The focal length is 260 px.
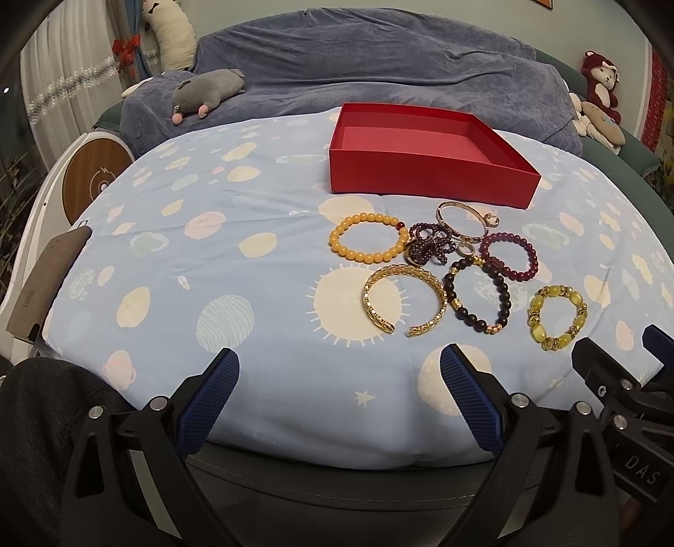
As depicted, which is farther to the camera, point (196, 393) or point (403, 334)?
point (403, 334)

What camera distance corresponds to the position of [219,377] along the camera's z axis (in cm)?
9.3

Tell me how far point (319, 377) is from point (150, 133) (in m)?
1.318

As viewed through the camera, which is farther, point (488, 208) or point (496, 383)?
point (488, 208)

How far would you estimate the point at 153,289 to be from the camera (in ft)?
0.641

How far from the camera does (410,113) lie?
0.390 meters

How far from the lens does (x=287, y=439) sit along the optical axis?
0.123 m

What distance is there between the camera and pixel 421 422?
0.407 feet

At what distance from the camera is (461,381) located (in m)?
0.092

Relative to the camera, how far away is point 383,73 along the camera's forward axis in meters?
1.007

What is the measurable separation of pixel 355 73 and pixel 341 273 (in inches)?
51.47

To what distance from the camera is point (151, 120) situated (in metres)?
0.803

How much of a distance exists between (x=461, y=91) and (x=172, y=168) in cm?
131.5

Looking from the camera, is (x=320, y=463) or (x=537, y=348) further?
(x=537, y=348)

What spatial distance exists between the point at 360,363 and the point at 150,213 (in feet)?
1.081

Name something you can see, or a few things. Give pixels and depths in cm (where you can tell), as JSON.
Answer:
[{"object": "blue blanket", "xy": [379, 59], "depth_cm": 97.1}, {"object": "gold cuff", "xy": [402, 269], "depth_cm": 19.4}, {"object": "thin gold bangle", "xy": [453, 206]}, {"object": "grey plush", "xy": [207, 91], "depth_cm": 81.5}, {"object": "brown card", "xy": [46, 278]}, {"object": "empty red box", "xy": [426, 175], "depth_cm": 24.2}]

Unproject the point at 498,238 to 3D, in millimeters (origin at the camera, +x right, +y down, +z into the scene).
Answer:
(155, -34, 215)

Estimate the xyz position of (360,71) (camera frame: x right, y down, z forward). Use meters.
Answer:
(0.117, -1.022, 1.013)
